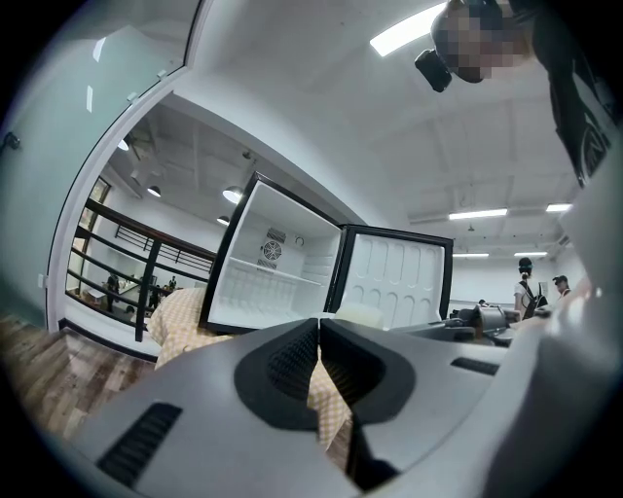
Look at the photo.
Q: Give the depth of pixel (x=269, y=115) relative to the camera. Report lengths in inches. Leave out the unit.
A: 61.1
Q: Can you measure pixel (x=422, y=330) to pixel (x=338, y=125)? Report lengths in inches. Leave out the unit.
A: 109.4
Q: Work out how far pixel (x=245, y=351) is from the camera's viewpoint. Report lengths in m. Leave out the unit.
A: 0.060
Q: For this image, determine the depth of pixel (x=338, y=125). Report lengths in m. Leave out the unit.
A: 1.959
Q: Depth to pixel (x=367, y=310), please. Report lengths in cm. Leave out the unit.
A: 17.6
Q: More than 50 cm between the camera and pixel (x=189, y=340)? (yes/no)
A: no
